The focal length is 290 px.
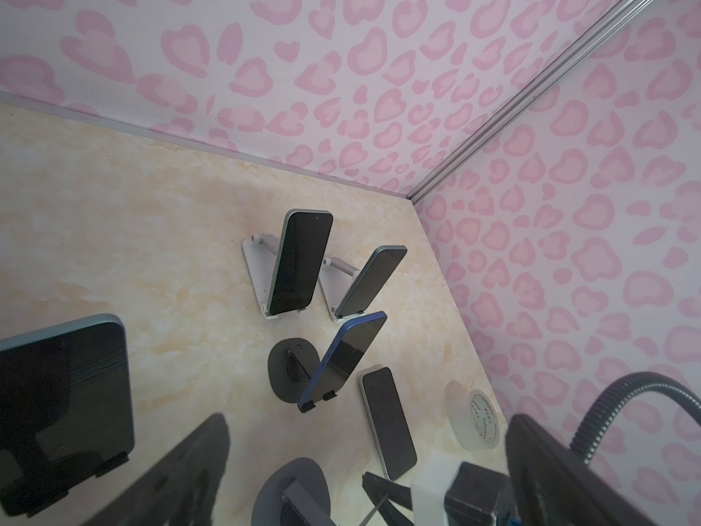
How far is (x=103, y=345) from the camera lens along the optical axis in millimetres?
192

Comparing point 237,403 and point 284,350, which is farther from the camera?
point 284,350

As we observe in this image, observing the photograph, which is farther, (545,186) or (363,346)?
(545,186)

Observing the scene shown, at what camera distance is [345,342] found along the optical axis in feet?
1.041

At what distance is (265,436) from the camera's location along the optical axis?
0.364m

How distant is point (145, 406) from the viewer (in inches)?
12.38

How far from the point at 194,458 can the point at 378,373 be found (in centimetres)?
44.8

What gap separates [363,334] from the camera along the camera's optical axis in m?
0.334

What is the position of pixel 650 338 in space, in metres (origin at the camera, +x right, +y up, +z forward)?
(0.576, -0.135, 0.529)

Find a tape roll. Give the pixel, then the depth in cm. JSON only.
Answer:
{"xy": [480, 419], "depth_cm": 57.2}

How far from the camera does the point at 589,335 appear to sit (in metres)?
0.602

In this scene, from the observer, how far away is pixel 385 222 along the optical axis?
737 mm

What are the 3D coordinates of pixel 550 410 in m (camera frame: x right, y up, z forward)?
(0.473, -0.325, 0.666)

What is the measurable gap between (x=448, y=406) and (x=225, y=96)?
25.81 inches

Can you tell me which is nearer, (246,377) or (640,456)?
(246,377)

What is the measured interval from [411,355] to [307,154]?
1.460 ft

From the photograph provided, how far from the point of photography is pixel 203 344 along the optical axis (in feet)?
1.218

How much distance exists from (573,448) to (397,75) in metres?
0.571
